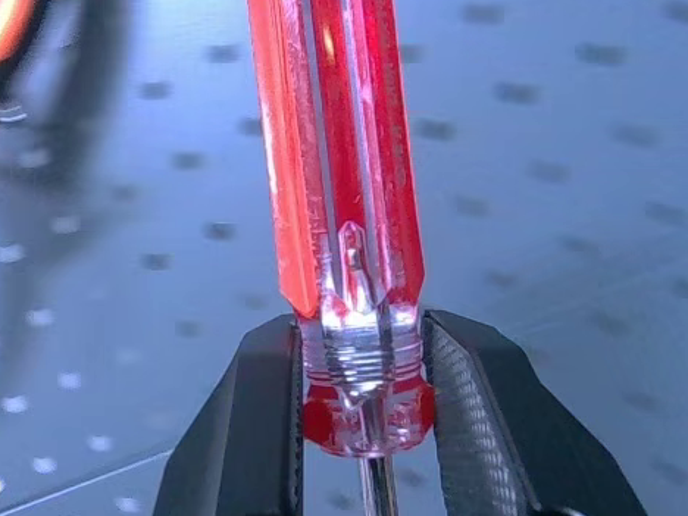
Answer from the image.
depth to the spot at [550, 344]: 0.171 m
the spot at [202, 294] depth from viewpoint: 0.176 m
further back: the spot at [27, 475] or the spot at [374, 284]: the spot at [27, 475]
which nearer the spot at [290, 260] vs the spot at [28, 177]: the spot at [290, 260]
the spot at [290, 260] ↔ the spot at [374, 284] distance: 0.014 m
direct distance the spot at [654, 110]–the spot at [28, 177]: 0.184 m
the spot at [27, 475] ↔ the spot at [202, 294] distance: 0.092 m
